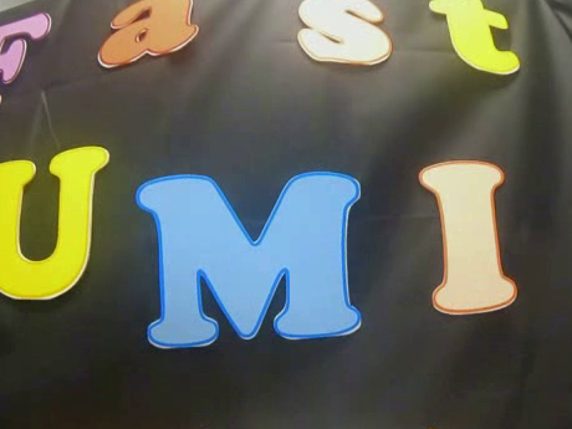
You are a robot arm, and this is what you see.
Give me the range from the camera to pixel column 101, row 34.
66.7 cm
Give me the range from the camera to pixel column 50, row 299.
57.2 cm
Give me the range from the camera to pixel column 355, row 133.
64.8 cm
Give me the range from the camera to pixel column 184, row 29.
68.5 cm
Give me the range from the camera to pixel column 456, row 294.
60.4 cm
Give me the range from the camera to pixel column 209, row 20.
69.2 cm
